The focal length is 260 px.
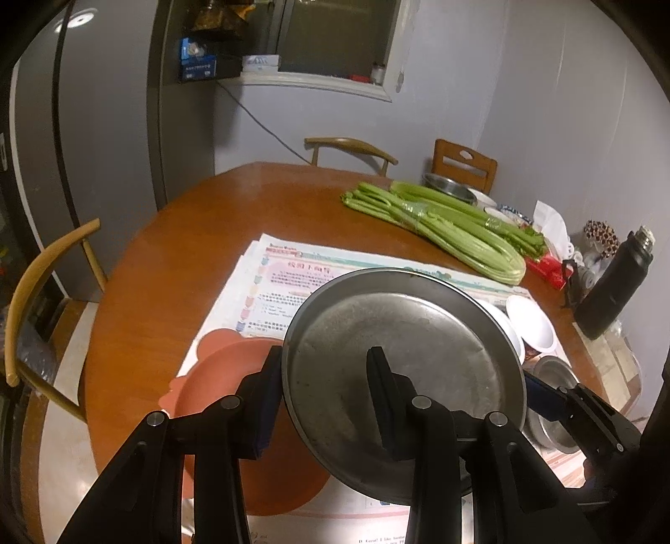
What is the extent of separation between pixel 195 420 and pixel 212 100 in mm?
1422

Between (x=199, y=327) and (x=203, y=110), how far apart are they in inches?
45.59

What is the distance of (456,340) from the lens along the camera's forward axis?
0.488 feet

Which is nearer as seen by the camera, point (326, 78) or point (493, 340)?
point (493, 340)

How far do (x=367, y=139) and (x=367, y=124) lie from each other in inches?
3.69

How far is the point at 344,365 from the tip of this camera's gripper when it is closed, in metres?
0.011

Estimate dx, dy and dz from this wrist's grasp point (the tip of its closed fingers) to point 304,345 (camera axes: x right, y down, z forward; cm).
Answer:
(-1.3, -0.4, 0.0)

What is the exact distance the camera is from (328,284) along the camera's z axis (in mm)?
143

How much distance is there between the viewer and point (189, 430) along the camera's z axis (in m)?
0.064

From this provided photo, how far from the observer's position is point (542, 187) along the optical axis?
2.737 ft

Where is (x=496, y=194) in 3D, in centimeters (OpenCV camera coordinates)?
(93.4, -51.6, 117.0)

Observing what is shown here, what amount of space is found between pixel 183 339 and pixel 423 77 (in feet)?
4.999

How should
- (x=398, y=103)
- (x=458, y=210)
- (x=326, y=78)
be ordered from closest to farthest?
1. (x=458, y=210)
2. (x=326, y=78)
3. (x=398, y=103)

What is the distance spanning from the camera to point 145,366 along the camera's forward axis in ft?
0.684

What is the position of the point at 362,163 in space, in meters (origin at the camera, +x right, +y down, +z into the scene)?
(0.179, -0.686, 1.323)

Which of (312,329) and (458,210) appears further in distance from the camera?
(458,210)

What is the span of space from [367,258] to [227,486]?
377 mm

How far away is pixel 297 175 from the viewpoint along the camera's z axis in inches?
24.62

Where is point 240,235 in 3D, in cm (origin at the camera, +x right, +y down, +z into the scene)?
(-14.6, -8.2, 39.5)

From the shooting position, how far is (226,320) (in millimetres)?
273

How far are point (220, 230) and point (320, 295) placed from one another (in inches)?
12.91

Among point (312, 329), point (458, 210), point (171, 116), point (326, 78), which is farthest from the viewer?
point (326, 78)

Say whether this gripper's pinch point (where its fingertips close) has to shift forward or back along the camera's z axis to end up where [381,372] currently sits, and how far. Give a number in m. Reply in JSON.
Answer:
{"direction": "back", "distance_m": 0.032}

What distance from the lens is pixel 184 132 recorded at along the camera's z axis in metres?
0.778

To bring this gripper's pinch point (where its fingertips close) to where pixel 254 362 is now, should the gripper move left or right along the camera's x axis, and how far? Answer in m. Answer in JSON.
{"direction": "left", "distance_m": 0.069}

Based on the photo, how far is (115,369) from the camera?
19.3 cm

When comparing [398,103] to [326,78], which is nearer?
[326,78]
